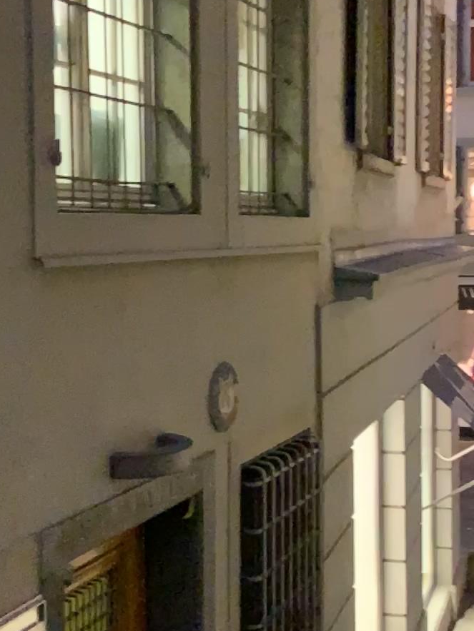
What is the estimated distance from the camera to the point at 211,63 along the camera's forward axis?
15.0 feet

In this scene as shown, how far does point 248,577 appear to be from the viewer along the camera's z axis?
4971 mm

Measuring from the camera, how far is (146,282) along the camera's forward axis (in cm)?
400

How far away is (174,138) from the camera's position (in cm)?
436

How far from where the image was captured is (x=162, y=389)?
13.5ft

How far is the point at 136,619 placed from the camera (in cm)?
439

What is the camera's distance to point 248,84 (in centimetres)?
496

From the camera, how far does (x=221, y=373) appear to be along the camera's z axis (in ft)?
15.1
